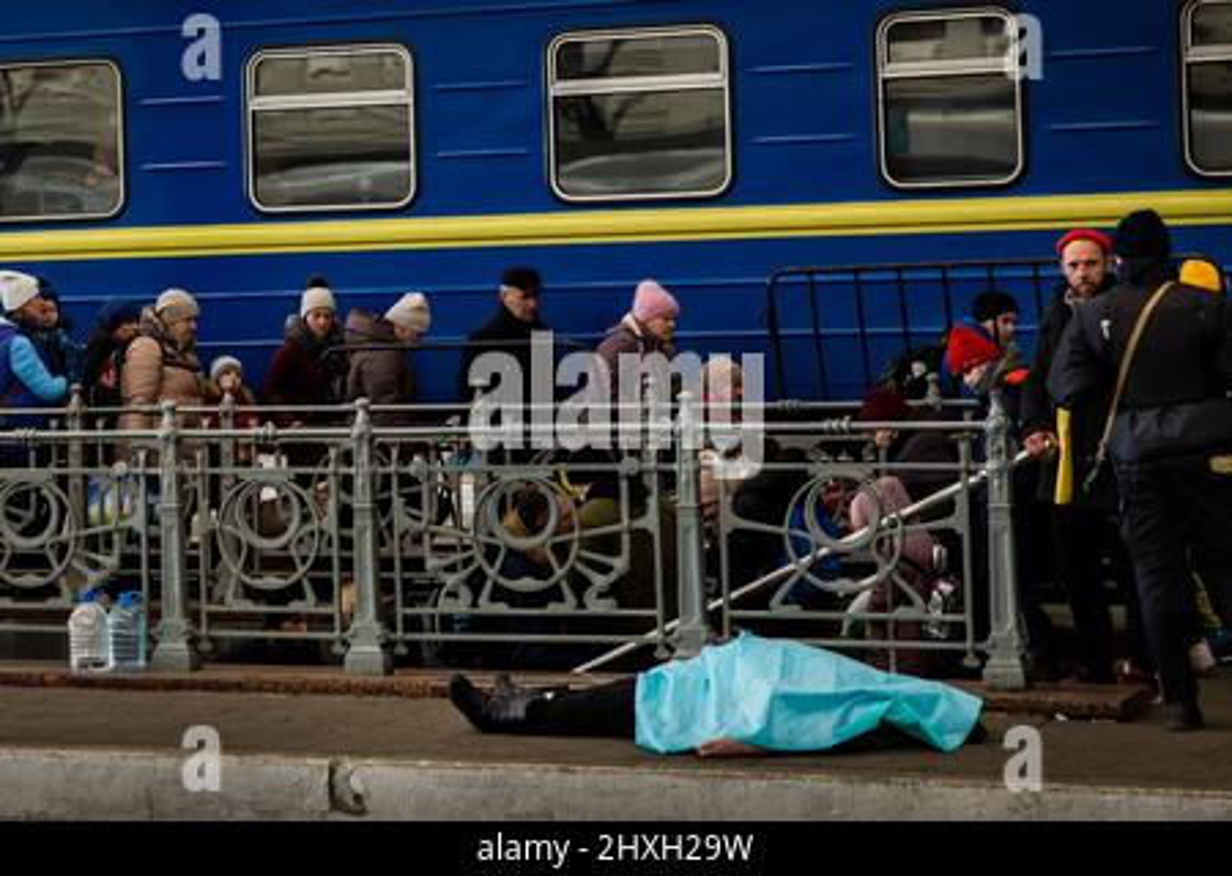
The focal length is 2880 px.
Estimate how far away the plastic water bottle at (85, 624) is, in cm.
1301.6
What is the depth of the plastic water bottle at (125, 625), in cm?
1296.9
